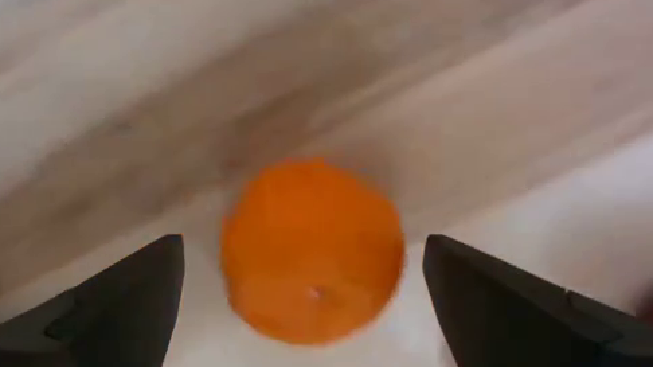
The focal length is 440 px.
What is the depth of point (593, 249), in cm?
13.2
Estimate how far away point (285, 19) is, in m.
0.098
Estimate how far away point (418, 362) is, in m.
0.145
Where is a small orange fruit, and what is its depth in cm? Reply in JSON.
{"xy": [309, 252], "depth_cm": 9.0}
